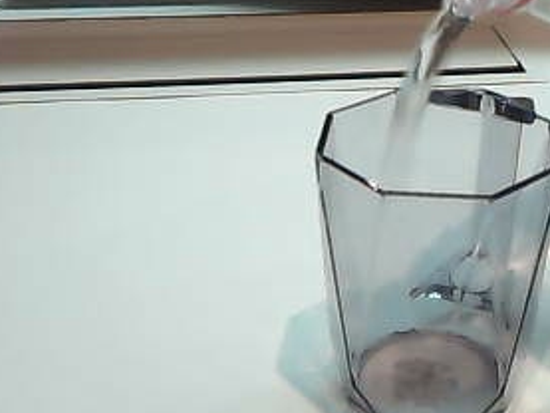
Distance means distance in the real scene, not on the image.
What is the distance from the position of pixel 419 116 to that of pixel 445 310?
0.076 metres

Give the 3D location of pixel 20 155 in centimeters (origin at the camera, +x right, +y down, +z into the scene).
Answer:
(-13.9, -2.8, 52.0)

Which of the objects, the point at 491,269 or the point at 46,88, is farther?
the point at 46,88

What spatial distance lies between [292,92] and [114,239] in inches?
7.47

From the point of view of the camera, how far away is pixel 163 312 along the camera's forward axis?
389mm

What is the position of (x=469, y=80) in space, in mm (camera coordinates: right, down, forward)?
(129, -84, 589)

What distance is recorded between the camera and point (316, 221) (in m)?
0.445

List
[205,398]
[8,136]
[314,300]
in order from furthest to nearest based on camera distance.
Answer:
[8,136]
[314,300]
[205,398]

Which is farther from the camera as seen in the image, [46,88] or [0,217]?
[46,88]

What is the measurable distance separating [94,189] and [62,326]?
11.5 cm

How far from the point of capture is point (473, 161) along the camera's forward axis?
32.6 cm

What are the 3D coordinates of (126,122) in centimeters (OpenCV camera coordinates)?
(-8.8, -5.0, 55.4)

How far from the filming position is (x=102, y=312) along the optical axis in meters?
0.392

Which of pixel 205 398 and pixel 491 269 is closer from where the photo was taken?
pixel 491 269

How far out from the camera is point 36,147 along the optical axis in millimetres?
530

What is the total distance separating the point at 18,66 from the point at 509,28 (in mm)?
353

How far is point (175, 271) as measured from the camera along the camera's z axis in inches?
16.37

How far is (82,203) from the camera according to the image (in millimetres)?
473

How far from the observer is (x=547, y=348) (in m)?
0.352

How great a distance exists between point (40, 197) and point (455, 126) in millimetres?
243

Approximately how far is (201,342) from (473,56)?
1.131ft

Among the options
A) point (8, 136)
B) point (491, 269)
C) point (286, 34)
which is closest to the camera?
point (491, 269)

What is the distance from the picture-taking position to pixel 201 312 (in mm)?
388
